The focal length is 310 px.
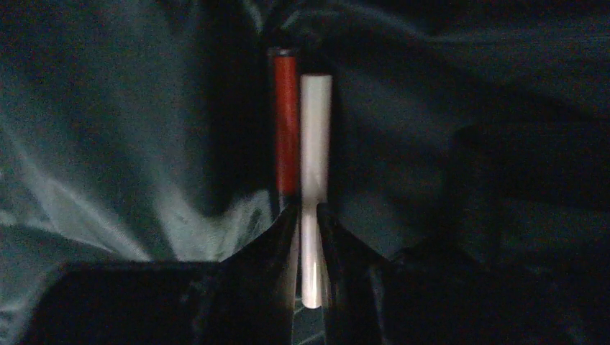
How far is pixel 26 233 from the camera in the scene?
0.523 ft

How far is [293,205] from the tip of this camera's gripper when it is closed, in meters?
0.017

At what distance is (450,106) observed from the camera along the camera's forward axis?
0.100 meters

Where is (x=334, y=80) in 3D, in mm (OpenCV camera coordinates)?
(10, -34, 113)

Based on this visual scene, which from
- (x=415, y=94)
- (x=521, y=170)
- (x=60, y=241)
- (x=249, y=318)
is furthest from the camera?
(x=60, y=241)

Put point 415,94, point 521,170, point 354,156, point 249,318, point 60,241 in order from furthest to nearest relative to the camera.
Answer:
1. point 60,241
2. point 354,156
3. point 415,94
4. point 521,170
5. point 249,318

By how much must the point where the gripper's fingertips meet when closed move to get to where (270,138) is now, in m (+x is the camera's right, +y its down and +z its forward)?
(-0.015, -0.032, -0.021)

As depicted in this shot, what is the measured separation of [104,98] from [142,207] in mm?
48

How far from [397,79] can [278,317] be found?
83mm

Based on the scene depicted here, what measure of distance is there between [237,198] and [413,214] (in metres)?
0.076

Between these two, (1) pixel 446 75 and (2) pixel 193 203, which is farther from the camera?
(2) pixel 193 203

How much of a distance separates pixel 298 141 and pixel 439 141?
51 mm

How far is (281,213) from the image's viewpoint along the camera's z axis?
0.126 metres

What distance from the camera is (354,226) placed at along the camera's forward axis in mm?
143

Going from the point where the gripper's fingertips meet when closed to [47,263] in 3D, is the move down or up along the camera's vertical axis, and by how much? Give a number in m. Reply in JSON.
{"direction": "down", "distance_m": 0.031}

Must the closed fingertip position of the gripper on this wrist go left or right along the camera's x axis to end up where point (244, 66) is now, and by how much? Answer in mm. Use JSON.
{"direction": "left", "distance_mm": 22}

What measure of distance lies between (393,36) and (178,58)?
7.1 centimetres

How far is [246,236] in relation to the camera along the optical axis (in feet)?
0.484

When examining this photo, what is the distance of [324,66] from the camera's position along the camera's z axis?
11.3 centimetres

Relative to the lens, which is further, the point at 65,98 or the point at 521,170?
the point at 65,98

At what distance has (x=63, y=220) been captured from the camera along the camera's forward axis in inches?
5.92

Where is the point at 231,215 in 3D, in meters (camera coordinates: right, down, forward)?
(-0.034, 0.019, 0.139)

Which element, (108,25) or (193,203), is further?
(193,203)

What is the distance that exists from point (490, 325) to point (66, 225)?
18.4 centimetres

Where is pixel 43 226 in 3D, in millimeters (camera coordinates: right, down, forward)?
(-136, 28, 157)

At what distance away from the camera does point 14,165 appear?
13.9 cm

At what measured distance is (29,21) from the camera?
0.364ft
